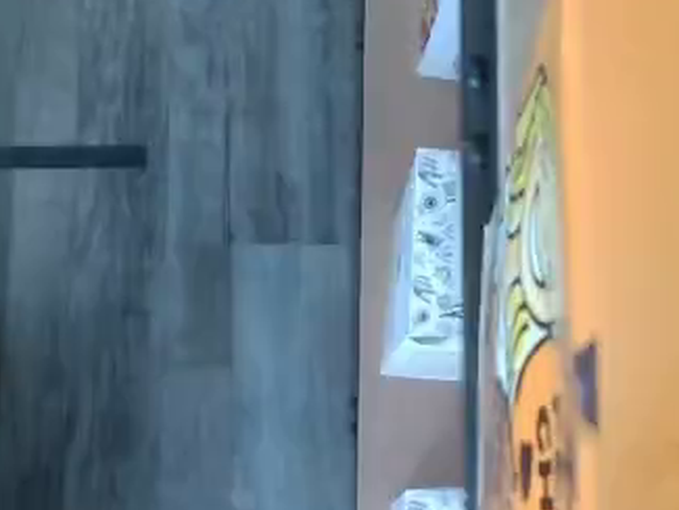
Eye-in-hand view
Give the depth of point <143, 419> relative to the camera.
around 38.5 in
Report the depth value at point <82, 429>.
around 38.4 in
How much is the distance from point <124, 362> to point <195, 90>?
around 9.0 in
